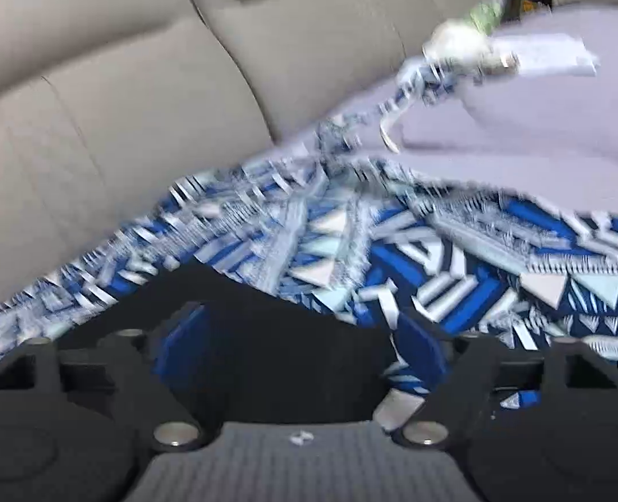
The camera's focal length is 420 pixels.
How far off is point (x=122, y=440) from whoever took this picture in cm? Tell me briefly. 5.5 cm from the camera.
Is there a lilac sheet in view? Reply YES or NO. YES
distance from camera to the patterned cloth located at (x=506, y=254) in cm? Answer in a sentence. The patterned cloth located at (x=506, y=254) sits about 24.0 cm away.
